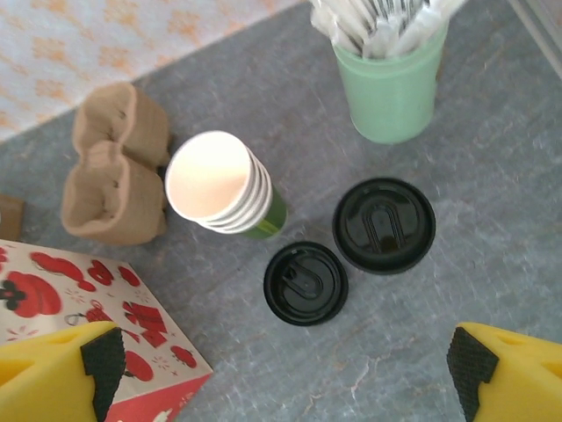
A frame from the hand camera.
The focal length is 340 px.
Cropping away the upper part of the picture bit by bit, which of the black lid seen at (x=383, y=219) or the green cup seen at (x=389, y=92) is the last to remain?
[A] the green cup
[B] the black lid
[B]
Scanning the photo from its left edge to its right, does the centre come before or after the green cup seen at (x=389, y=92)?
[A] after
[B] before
[B]
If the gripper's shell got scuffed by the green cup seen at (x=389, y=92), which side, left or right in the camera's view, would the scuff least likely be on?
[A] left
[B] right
[A]
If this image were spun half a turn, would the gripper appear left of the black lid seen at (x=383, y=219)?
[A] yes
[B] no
[B]
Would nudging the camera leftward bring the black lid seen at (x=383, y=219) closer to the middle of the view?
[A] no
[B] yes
[A]
